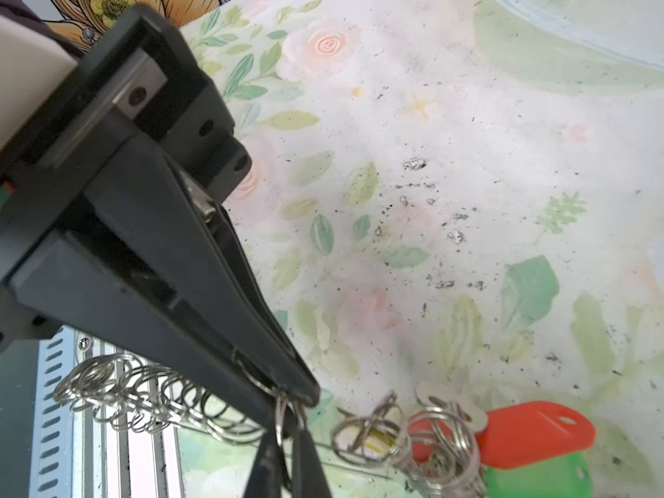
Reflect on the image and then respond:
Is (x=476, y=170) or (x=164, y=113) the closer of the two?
(x=164, y=113)

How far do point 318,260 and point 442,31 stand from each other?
0.836 ft

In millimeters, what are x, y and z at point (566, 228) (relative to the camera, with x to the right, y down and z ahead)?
(156, -14, 275)

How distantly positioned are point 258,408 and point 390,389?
16.8cm

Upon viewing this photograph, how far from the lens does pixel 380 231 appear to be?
11.88 inches

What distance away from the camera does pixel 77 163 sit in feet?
0.278

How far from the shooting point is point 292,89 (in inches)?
15.46

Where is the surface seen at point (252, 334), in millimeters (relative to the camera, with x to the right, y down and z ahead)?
(-22, 21, 98)

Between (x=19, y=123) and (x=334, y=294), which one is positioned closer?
(x=19, y=123)

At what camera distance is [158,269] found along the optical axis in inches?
3.57

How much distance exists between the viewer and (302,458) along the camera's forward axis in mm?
78

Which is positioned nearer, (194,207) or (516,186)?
(194,207)

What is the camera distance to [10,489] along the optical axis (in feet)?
0.891

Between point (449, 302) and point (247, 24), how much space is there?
15.92 inches

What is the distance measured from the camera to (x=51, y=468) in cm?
27.3

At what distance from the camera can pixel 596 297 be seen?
253mm

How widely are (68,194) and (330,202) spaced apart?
24.7 cm
